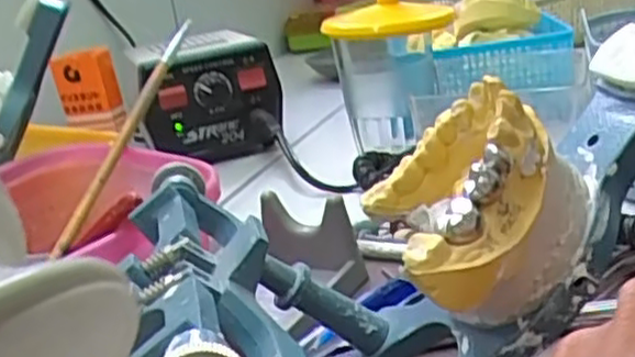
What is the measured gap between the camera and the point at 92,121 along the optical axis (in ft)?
1.813

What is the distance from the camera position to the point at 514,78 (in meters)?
0.545

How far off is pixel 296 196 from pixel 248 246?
0.298m

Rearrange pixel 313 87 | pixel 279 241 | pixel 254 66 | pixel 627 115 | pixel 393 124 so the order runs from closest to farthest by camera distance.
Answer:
pixel 627 115
pixel 279 241
pixel 393 124
pixel 254 66
pixel 313 87

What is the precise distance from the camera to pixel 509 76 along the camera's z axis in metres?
0.547

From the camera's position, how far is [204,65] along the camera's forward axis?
57.1cm

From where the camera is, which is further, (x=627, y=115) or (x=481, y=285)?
(x=627, y=115)

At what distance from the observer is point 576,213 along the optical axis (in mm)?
207

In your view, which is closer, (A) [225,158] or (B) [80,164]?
(B) [80,164]

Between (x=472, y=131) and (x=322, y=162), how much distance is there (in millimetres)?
388

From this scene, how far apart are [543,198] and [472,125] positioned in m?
0.036

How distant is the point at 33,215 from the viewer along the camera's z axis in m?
0.378

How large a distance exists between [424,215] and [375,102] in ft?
0.974

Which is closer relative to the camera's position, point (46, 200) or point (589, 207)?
point (589, 207)

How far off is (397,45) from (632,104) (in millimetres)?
323

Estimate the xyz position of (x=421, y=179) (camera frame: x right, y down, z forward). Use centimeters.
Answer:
(3.2, 0.0, 23.9)

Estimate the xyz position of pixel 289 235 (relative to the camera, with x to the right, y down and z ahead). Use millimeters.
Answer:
(-13, 27, 368)

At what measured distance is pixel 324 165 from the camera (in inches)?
24.02

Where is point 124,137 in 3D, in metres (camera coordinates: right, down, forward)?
(-0.090, -0.019, 0.366)

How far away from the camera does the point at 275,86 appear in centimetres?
58.7

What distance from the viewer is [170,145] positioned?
579 millimetres

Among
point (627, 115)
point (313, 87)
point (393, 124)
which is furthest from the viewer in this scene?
point (313, 87)

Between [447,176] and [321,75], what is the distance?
1.958 ft
